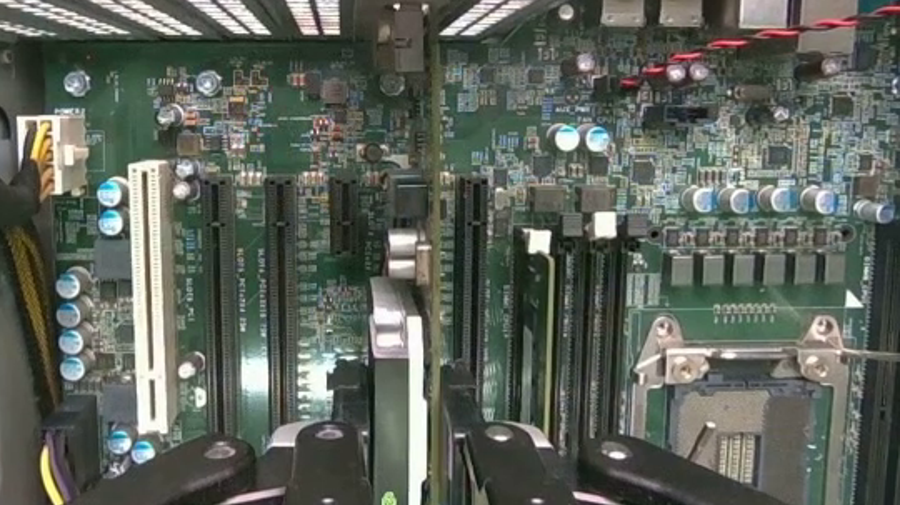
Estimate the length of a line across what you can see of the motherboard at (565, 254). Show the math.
Physical size ≈ 27.7 cm
Edge pixels: (55, 224), (875, 273)
Size in the image = √((875 - 55)² + (273 - 224)²) = 821 px
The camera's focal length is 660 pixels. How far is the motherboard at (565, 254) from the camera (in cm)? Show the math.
Depth = focal length × physical size / size in the image = 660 × 27.7 / 821 = 22.3 cm
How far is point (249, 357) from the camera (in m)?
0.218
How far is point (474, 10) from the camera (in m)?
0.151
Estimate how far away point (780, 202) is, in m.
0.214
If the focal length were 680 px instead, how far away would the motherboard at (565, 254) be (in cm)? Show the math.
Depth = focal length × physical size / size in the image = 680 × 27.7 / 821 = 22.9 cm
